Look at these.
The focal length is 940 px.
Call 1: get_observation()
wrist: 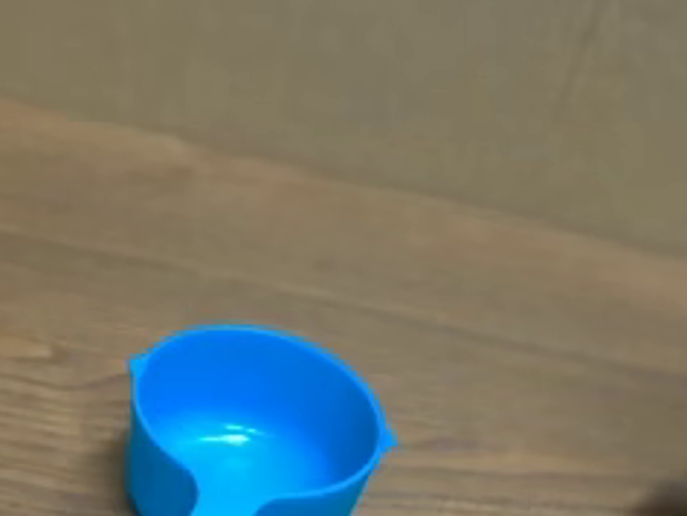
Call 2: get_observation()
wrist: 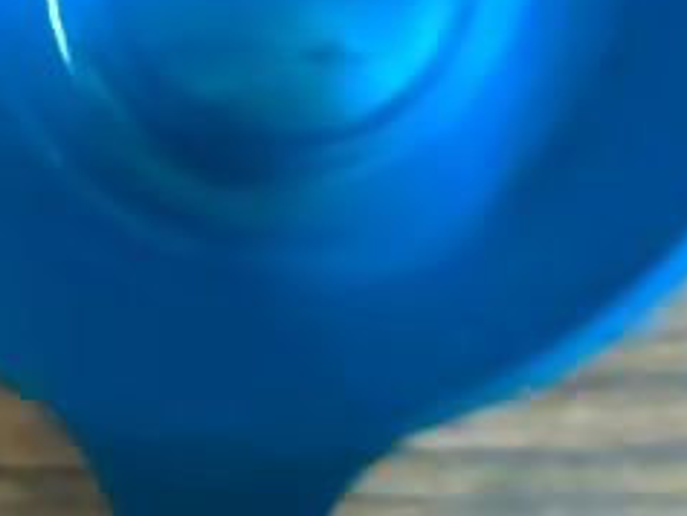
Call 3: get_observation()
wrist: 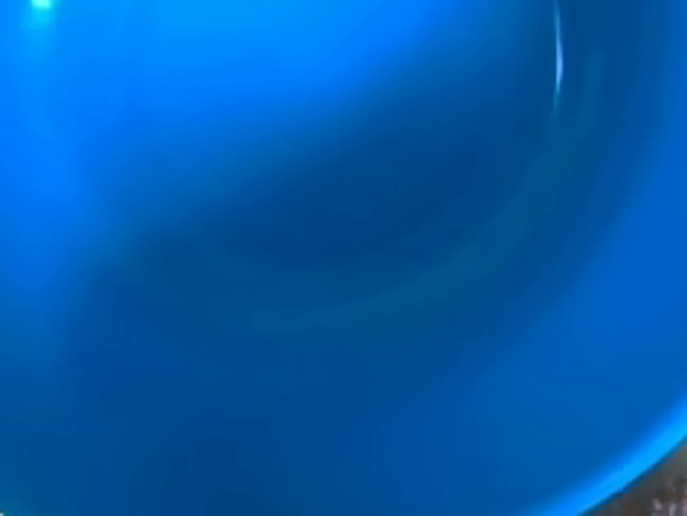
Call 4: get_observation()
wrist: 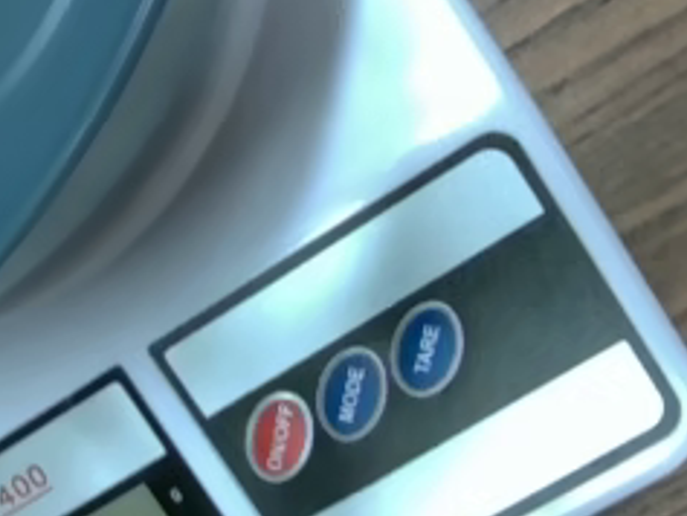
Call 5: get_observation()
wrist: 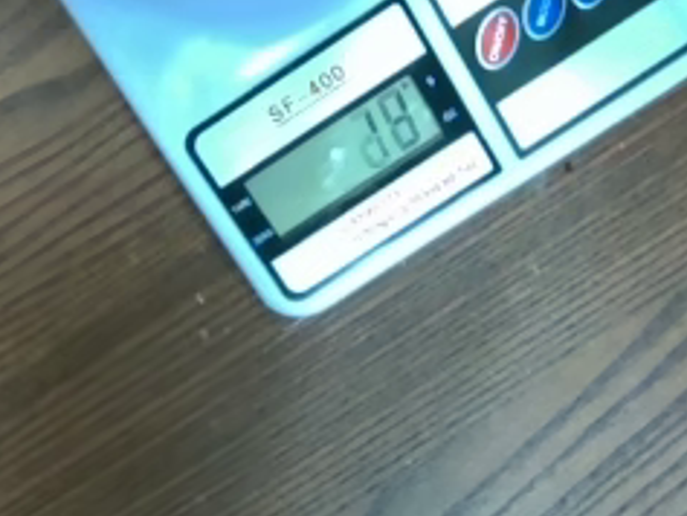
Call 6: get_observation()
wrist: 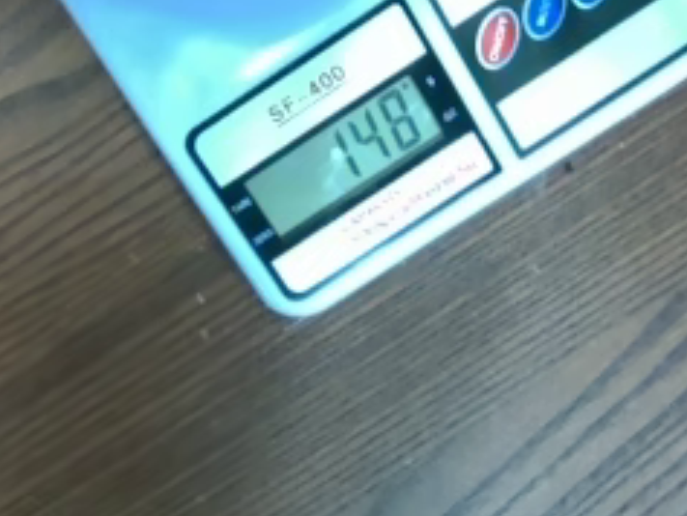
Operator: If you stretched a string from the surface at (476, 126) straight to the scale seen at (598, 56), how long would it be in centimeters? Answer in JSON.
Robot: {"answer_cm": 3.7}
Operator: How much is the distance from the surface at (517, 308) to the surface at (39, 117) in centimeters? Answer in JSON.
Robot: {"answer_cm": 15.0}
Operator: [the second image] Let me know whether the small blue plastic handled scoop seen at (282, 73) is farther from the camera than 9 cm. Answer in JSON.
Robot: {"answer": true}
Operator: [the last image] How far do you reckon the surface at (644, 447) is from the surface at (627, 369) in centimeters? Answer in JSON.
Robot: {"answer_cm": 2.6}
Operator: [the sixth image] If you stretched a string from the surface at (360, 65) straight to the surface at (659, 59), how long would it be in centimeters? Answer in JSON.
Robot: {"answer_cm": 8.2}
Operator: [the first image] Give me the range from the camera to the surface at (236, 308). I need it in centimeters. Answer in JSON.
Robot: {"answer_cm": 45.1}
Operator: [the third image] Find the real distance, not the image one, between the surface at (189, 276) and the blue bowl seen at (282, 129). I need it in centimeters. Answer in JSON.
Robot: {"answer_cm": 2.1}
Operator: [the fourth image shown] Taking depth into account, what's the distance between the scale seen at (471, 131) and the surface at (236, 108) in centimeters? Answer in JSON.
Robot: {"answer_cm": 3.7}
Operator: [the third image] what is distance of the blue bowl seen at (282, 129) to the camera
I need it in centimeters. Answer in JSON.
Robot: {"answer_cm": 11.4}
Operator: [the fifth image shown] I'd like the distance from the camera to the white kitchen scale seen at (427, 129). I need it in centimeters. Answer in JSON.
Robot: {"answer_cm": 25.7}
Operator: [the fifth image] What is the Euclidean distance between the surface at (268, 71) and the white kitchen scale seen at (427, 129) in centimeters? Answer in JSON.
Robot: {"answer_cm": 4.6}
